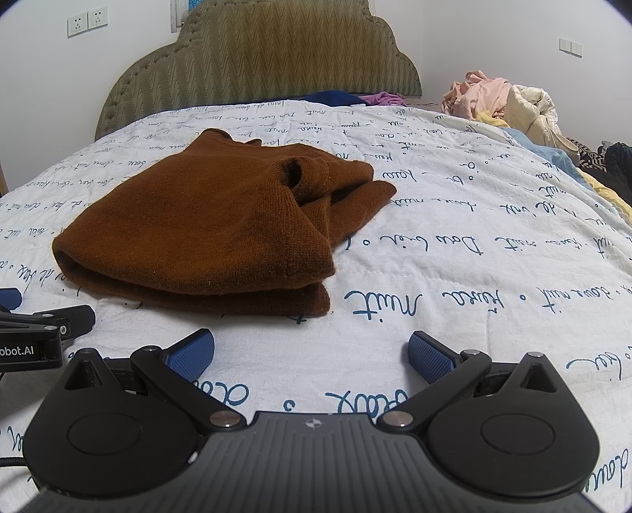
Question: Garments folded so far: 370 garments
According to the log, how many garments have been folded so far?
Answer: So far, 370 garments have been folded.

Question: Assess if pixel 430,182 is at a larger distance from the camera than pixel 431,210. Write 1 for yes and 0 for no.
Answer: 1

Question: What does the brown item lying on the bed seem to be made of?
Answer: It seems to be made of a soft knitted or woolly fabric.

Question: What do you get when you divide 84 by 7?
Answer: Dividing 84 by 7 gives 12.

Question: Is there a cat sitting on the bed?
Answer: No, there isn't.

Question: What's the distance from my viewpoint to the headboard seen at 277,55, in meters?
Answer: 1.123 meters

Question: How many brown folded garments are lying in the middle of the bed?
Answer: There is one brown folded garment.

